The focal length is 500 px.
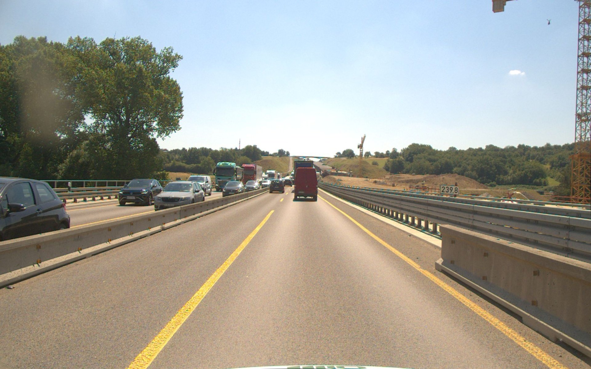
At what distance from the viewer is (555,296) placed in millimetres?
5277

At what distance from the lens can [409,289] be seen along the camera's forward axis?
732cm

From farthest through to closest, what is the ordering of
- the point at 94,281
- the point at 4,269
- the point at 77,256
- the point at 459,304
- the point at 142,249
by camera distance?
the point at 142,249 → the point at 77,256 → the point at 94,281 → the point at 4,269 → the point at 459,304

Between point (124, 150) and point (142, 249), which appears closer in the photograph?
point (142, 249)

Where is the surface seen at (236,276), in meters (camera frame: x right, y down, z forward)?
(-1.04, 1.48, 8.12)

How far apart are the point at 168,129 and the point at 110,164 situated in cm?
1000

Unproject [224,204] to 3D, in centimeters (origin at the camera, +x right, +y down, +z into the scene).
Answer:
(-419, 122, 2737)

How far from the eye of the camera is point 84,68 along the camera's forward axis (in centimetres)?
7494

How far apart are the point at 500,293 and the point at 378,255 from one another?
14.3 feet

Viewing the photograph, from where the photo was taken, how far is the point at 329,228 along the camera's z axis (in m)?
16.9

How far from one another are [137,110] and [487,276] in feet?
235

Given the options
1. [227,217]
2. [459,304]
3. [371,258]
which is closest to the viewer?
[459,304]

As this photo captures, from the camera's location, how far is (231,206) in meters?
29.4

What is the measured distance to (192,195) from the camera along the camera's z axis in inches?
938

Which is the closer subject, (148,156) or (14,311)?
(14,311)

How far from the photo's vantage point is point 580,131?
256 ft

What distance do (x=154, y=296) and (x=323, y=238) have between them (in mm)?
7585

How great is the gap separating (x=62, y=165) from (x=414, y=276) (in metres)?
81.5

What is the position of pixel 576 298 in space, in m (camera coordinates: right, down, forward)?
(2.72, 1.09, 4.88)

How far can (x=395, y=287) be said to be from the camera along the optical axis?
24.6ft

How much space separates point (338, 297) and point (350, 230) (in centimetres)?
967

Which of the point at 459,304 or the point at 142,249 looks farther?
the point at 142,249

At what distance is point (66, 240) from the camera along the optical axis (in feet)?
29.2
